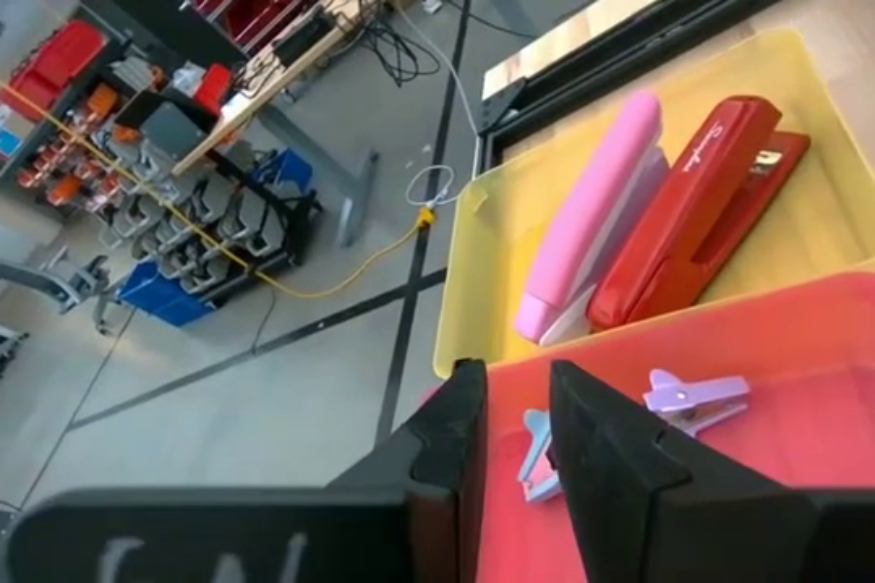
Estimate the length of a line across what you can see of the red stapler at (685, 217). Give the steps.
Actual size ≈ 5.8 cm
Opposite edges: (656, 196), (732, 252)
Size in pixels = sqrt((732 - 656)^2 + (252 - 196)^2) = 94 px
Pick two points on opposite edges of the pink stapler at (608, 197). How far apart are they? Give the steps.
Actual size ≈ 17.0 cm
Opposite edges: (538, 342), (657, 99)
Size in pixels = sqrt((657 - 538)^2 + (342 - 99)^2) = 271 px
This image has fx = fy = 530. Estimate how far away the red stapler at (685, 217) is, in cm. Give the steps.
Depth = focal length * actual size / size in pixels = 530 * 5.8 / 94 = 32.7 cm
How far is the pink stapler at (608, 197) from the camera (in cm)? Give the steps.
Depth = focal length * actual size / size in pixels = 530 * 17.0 / 271 = 33.2 cm
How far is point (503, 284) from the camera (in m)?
0.43
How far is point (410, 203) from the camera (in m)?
2.50
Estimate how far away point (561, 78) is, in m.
0.54
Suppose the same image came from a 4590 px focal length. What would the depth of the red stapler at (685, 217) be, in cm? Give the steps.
Depth = focal length * actual size / size in pixels = 4590 * 5.8 / 94 = 283.2 cm
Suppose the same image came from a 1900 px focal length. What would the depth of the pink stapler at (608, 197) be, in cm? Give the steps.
Depth = focal length * actual size / size in pixels = 1900 * 17.0 / 271 = 119.2 cm
